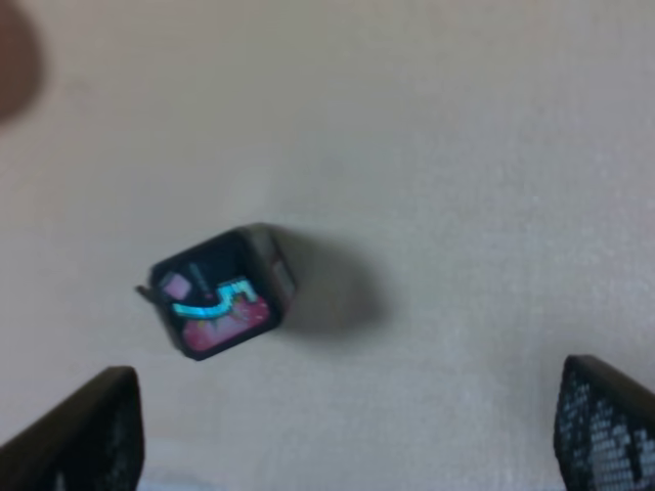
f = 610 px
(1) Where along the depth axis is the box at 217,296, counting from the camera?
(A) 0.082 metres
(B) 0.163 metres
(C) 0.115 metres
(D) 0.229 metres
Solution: D
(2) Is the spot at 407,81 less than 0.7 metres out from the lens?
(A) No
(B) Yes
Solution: B
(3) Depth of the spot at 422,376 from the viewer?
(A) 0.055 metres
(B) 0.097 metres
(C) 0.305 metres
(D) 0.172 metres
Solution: C
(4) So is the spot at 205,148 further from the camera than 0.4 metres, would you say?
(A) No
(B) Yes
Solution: A
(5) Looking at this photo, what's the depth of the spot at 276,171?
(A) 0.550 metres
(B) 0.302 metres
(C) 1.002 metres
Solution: B
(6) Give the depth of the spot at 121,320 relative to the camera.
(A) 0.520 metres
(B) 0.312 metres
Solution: B
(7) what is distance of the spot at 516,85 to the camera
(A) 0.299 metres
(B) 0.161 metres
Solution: A
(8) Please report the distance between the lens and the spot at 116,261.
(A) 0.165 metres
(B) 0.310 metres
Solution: B
